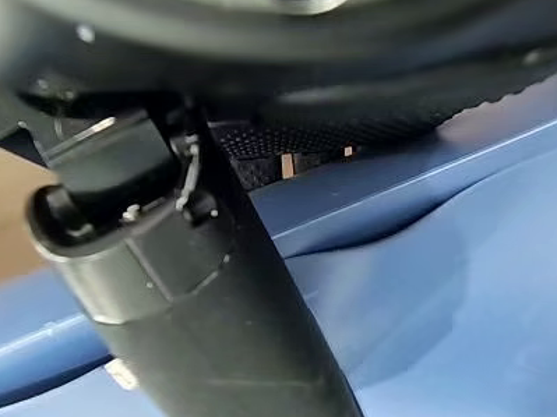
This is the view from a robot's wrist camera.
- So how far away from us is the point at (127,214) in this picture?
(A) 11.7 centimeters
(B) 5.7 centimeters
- B
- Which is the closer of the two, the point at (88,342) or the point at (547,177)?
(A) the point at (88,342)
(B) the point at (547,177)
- A
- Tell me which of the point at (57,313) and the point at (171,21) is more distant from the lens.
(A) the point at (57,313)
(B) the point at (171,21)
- A
